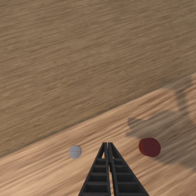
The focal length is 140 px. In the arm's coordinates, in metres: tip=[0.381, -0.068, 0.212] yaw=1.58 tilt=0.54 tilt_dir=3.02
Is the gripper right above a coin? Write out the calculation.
Coin: at (75, 152)
Going straight down, the gripper lands at: (98, 145)
Error right in the image ≈ -0.042 m
Error up in the image ≈ -0.012 m
Image right, in the arm's axes = (cos(yaw), sin(yaw)) = (cos(1.58), sin(1.58)) = (-0.009, 1.000)
Image up, in the arm's axes = (-sin(yaw), cos(yaw)) = (-1.000, -0.009)
Move = error right * image right + error up * image up = -0.042 * (-0.009, 1.000) + (-0.012) * (-1.000, -0.009) = (0.012, -0.042) m
Goal = tip + move = (0.381, -0.068) + (0.012, -0.042) = (0.393, -0.110) m
Distance to move = sqrt(0.012^2 + (-0.042)^2) = 0.044 m
Lined up (within 0.02 m)? 0.044 >= 0.02, so no
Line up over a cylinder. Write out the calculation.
Cylinder: at (149, 147)
Going straight down, the gripper lands at: (98, 145)
Error right in the image ≈ 0.090 m
Error up in the image ≈ -0.001 m
Image right, in the arm's axes = (cos(yaw), sin(yaw)) = (cos(1.58), sin(1.58)) = (-0.009, 1.000)
Image up, in the arm's axes = (-sin(yaw), cos(yaw)) = (-1.000, -0.009)
Move = error right * image right + error up * image up = 0.090 * (-0.009, 1.000) + (-0.001) * (-1.000, -0.009) = (0.000, 0.090) m
Goal = tip + move = (0.381, -0.068) + (0.000, 0.090) = (0.381, 0.022) m
Distance to move = sqrt(0.000^2 + 0.090^2) = 0.090 m
Already lined up (within 0.02 m)? 0.090 >= 0.02, so no
